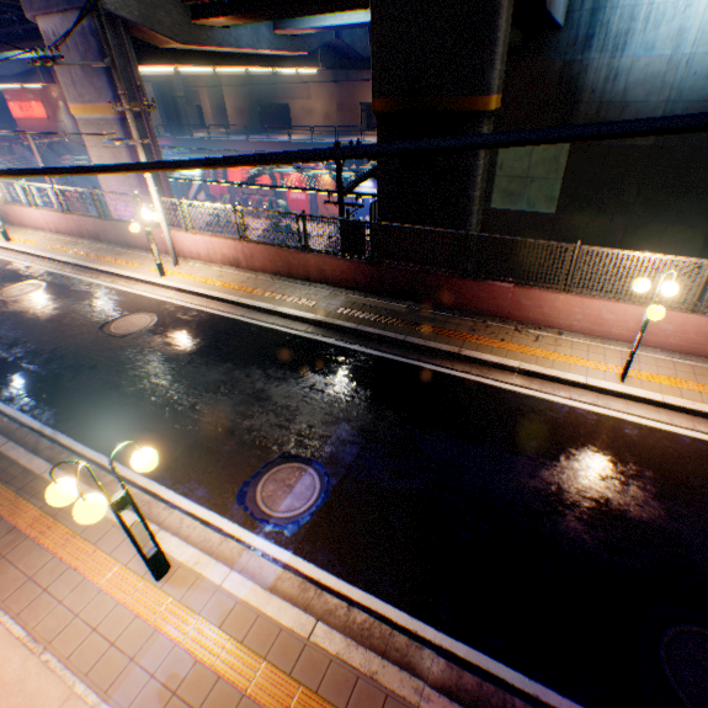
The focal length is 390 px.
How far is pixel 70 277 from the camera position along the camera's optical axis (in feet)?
48.7

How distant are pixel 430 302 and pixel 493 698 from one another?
28.4 feet

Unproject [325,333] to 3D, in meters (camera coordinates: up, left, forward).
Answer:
(0.60, 0.75, 10.76)

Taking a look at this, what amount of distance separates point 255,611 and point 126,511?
2.75 metres

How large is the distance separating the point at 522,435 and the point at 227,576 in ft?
18.0

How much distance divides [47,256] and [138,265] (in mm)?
4553

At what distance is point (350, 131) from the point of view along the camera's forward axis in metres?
53.1

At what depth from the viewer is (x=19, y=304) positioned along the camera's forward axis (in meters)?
13.1

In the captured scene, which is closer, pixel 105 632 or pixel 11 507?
pixel 105 632

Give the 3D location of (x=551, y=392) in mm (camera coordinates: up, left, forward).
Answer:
(-799, -4234, 8345)

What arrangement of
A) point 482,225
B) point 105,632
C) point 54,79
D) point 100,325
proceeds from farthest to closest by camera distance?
point 54,79, point 482,225, point 100,325, point 105,632

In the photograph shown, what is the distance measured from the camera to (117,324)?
38.5 feet

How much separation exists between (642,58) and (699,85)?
7.52ft

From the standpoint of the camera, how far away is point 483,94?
932 centimetres

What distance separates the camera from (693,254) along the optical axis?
1654 centimetres

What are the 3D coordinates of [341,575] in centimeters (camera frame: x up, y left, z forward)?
(-304, 16, 556)

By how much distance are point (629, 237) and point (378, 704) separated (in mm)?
20052

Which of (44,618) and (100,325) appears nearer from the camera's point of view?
(44,618)

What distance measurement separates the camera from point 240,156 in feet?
4.46

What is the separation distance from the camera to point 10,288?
14248 mm

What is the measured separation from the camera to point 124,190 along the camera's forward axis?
57.0 feet

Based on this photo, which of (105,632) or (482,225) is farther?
(482,225)

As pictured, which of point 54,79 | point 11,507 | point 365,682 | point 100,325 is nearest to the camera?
point 365,682
